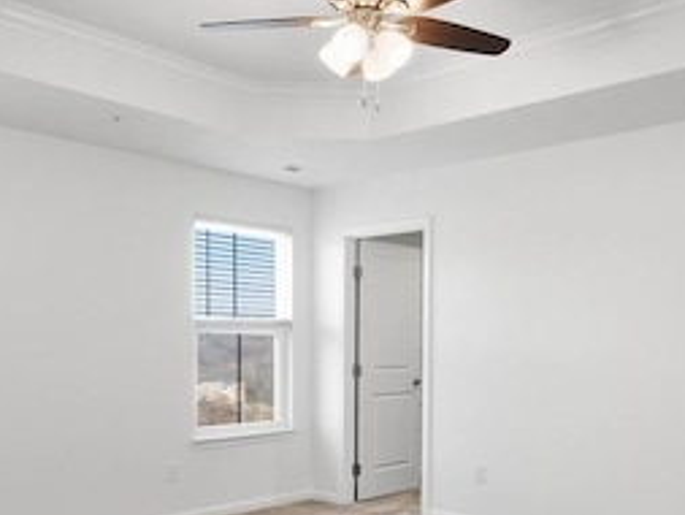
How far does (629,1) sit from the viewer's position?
389cm

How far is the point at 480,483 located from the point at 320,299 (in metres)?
2.02

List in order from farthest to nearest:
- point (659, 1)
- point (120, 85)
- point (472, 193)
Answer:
1. point (472, 193)
2. point (120, 85)
3. point (659, 1)

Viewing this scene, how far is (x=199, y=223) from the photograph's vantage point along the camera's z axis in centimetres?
602

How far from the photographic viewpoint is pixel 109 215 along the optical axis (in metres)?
5.43

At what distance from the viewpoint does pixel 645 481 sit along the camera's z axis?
4.61 m

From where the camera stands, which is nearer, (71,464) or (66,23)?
(66,23)

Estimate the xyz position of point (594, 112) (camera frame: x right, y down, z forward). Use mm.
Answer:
(1384, -778, 4548)

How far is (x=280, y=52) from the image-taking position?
15.2 ft

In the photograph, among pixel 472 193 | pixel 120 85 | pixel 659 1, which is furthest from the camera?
pixel 472 193

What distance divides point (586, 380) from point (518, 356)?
0.50 meters

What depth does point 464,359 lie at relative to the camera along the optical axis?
560 cm

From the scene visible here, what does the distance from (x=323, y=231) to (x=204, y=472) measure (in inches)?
82.7

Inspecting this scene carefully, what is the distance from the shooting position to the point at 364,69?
3.44 meters

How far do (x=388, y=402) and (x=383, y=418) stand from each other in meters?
0.15

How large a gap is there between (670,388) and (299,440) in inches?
117

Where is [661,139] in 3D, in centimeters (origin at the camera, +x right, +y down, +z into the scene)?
(184, -66, 475)

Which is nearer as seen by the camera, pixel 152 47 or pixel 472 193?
pixel 152 47

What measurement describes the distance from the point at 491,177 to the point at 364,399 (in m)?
2.08

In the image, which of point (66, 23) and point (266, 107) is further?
point (266, 107)

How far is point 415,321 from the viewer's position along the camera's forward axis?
23.0ft

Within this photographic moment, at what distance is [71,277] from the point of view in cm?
520

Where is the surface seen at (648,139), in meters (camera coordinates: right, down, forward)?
(1.79, -0.67, 4.81)
